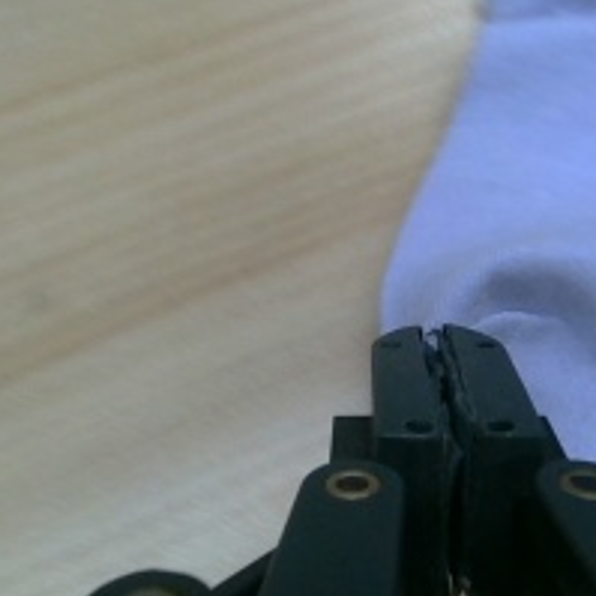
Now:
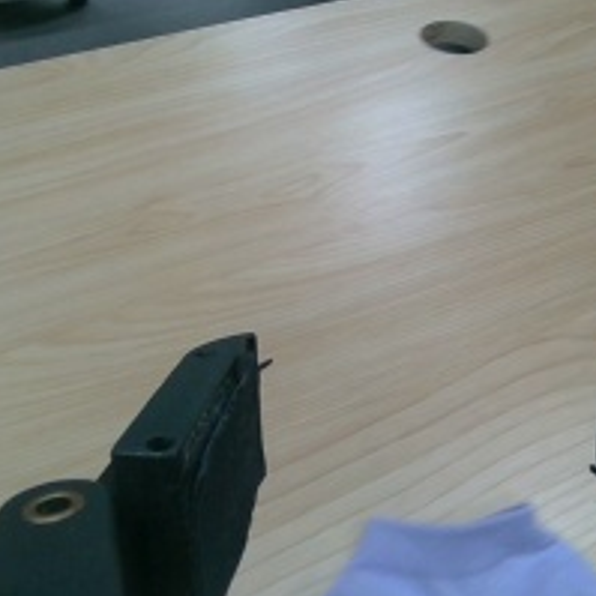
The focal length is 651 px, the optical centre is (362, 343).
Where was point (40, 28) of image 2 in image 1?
out of view
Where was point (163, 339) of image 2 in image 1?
out of view
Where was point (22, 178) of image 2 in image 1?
out of view
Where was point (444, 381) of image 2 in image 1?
out of view
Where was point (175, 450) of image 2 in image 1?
on the gripper
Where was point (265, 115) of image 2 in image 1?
out of view
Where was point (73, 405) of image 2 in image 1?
out of view
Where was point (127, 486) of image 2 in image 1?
on the gripper
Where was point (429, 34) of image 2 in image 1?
out of view
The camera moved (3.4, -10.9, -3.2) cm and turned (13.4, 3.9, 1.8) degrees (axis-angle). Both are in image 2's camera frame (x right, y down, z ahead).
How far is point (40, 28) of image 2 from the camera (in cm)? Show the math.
Match in image 1: out of view, so can't triangulate
Depth ≈ 144.6 cm
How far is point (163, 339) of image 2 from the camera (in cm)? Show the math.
Match in image 1: out of view, so can't triangulate
Depth ≈ 27.6 cm
